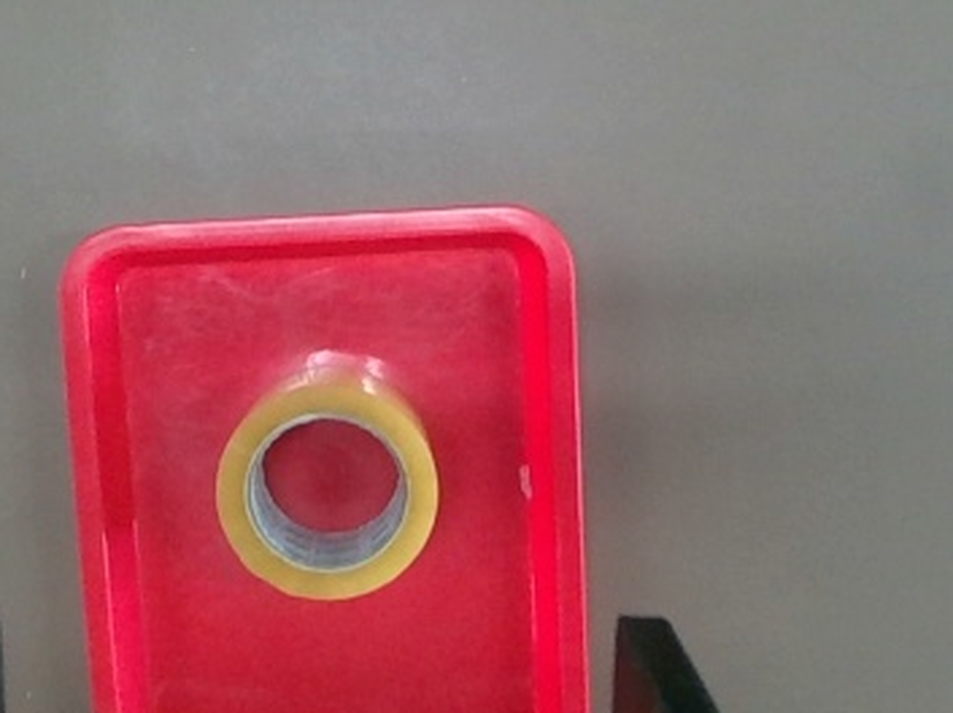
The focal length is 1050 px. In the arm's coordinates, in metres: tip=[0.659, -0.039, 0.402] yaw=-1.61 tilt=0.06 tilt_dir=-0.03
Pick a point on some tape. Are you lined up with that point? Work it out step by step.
Tape: pixel (301, 560)
Going straight down, the gripper lands at: (361, 331)
Error right in the picture: about -0.032 m
Error up in the picture: about -0.114 m
Picture right, in the arm's axes = (cos(yaw), sin(yaw)) = (cos(-1.61), sin(-1.61)) = (-0.039, -0.999)
Picture up, in the arm's axes = (-sin(yaw), cos(yaw)) = (0.999, -0.039)
Move = error right * picture right + error up * picture up = -0.032 * (-0.039, -0.999) + (-0.114) * (0.999, -0.039) = (-0.113, 0.036) m
New position = tip + move = (0.659, -0.039) + (-0.113, 0.036) = (0.546, -0.003) m
Distance to move = sqrt((-0.113)^2 + 0.036^2) = 0.119 m
Lined up (within 0.02 m)? 0.119 >= 0.02, so no
